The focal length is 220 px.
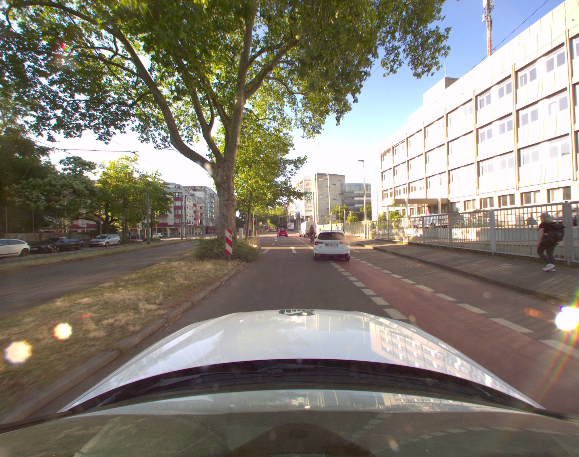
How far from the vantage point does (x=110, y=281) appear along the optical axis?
702 centimetres

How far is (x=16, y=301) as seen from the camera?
5243 millimetres

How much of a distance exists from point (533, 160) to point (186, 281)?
122 feet

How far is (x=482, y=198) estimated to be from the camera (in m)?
30.5

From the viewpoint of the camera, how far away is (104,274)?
27.1 ft

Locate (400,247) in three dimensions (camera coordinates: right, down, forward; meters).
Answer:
(7.03, 1.32, 14.24)

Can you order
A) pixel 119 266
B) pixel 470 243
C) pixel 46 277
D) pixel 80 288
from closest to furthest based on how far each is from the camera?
pixel 80 288 < pixel 46 277 < pixel 119 266 < pixel 470 243

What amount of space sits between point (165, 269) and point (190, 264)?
842 millimetres

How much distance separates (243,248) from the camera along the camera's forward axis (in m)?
10.4

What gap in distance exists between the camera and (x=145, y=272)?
740cm

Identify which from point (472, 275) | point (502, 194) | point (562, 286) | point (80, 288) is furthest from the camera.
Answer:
point (502, 194)

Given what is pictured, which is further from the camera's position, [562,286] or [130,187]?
[130,187]

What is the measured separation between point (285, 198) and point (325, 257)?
14.6 meters

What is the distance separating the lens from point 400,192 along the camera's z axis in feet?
163

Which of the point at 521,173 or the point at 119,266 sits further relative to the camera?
the point at 521,173

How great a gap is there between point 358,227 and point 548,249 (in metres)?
21.7

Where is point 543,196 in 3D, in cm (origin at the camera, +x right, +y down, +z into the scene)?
(2754, -332, 2386)

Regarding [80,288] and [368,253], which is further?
[368,253]

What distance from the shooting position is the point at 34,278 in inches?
314

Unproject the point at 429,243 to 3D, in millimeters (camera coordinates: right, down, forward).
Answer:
(8585, 1039, 13687)

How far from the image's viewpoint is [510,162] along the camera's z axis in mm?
31450

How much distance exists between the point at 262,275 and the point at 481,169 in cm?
3747

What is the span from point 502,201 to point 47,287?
41.1 metres
